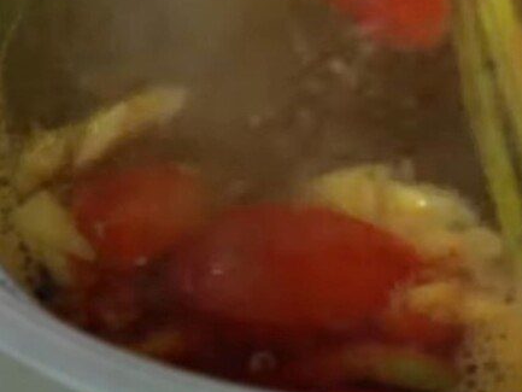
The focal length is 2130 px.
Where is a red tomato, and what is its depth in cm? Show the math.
Position in the image: (291, 269)
Opposite edges: (172, 269), (418, 267)
Size in pixels = √((418 - 172)² + (269 - 267)²) = 246 px
Real size ≈ 6.2 cm
Distance = focal length × real size / size in pixels = 2130 × 6.2 / 246 = 53.7 cm
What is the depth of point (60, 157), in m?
0.568
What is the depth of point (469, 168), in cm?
56.1
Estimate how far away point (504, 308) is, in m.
0.529
